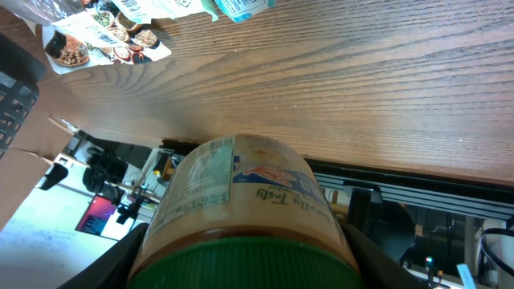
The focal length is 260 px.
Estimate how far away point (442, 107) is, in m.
0.20
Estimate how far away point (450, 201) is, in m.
0.30
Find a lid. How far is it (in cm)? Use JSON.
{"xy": [236, 262], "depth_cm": 5.9}
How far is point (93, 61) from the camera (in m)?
0.28
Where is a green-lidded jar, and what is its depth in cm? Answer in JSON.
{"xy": [243, 233], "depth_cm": 6.4}
